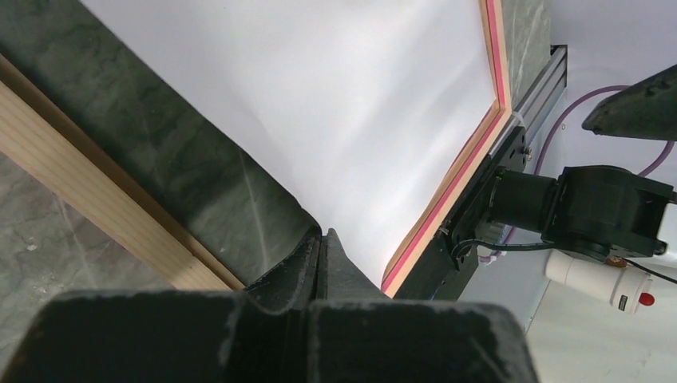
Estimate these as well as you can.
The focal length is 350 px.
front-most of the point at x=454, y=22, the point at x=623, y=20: point at x=454, y=22
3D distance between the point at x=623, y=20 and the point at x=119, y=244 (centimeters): 61.4
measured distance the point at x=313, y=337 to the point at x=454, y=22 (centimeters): 31.0
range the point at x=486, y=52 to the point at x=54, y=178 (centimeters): 34.7
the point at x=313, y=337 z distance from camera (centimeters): 3.3
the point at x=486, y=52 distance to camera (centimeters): 33.0
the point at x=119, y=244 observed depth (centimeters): 14.4
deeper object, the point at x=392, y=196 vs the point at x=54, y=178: point at x=392, y=196
